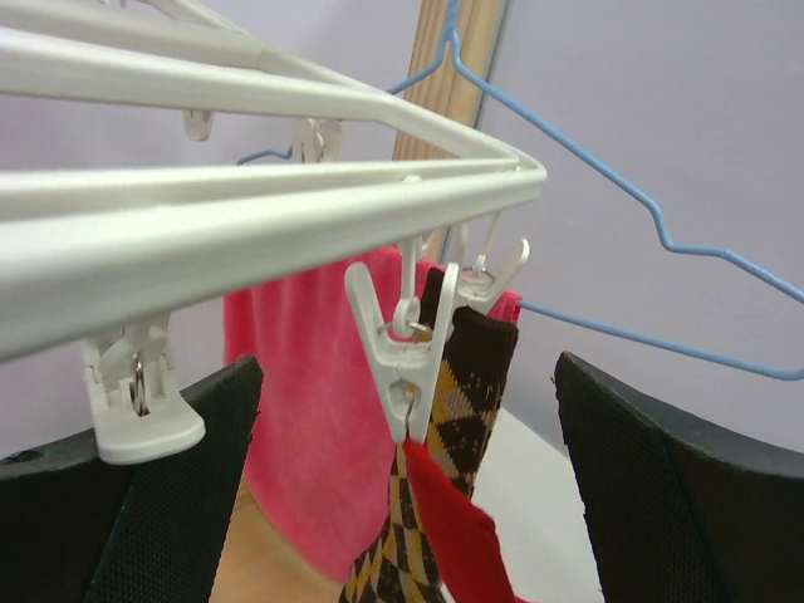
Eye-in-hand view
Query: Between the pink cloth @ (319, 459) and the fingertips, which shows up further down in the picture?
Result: The pink cloth @ (319, 459) is further down in the picture.
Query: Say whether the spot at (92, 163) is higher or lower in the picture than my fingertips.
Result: The spot at (92, 163) is higher in the picture.
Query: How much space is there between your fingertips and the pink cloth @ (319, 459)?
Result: My estimate: 29.6 cm.
